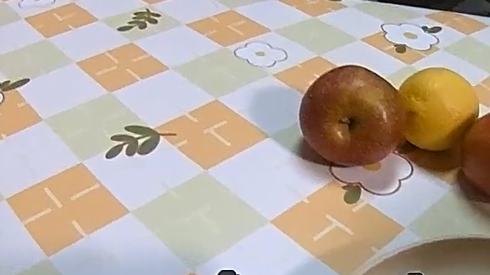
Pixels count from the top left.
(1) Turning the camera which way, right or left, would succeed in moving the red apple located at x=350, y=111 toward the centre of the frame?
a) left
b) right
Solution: b
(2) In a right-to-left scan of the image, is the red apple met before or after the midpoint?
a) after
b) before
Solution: b
